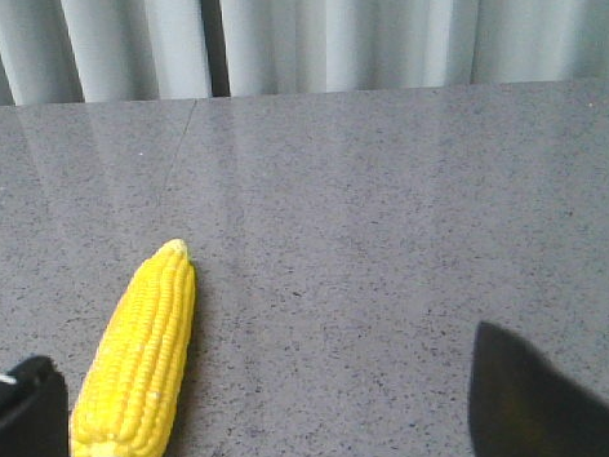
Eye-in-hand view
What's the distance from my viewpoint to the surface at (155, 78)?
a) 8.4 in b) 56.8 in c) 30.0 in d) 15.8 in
c) 30.0 in
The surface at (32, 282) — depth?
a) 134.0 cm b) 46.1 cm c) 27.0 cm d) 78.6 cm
b) 46.1 cm
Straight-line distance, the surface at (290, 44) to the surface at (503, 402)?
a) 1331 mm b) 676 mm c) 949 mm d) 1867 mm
b) 676 mm
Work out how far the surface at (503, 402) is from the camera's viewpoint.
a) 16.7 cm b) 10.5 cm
b) 10.5 cm
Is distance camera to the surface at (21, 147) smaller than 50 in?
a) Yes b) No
a) Yes
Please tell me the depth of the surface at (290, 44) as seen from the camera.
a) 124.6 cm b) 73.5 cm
b) 73.5 cm
